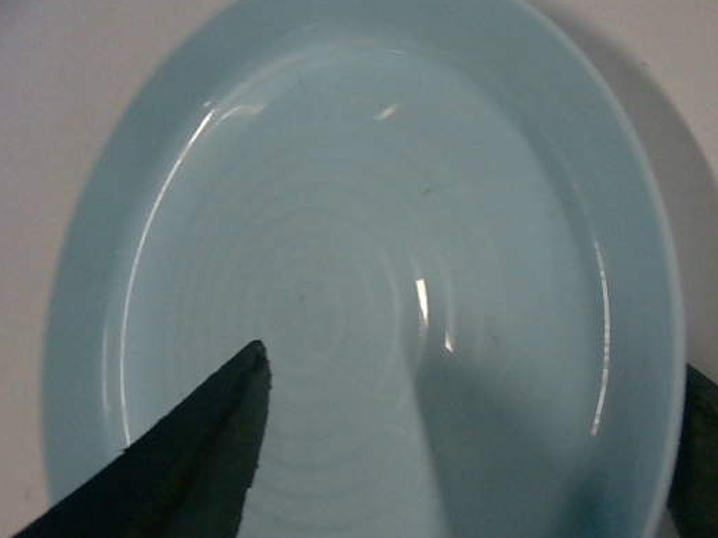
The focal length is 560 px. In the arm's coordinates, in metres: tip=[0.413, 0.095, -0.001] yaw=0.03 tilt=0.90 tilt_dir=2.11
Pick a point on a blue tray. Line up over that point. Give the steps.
Blue tray: pixel (356, 253)
Where the gripper would land: (493, 363)
Error right in the image ≈ -0.036 m
Error up in the image ≈ 0.026 m
Image right, in the arm's axes = (cos(yaw), sin(yaw)) = (cos(0.03), sin(0.03)) = (1.000, 0.030)
Image up, in the arm's axes = (-sin(yaw), cos(yaw)) = (-0.030, 1.000)
Move = error right * image right + error up * image up = -0.036 * (1.000, 0.030) + 0.026 * (-0.030, 1.000) = (-0.037, 0.025) m
New position = tip + move = (0.413, 0.095) + (-0.037, 0.025) = (0.376, 0.120) m
Length of the move = sqrt((-0.037)^2 + 0.025^2) = 0.045 m
Already lined up (within 0.02 m)? 0.045 >= 0.02, so no
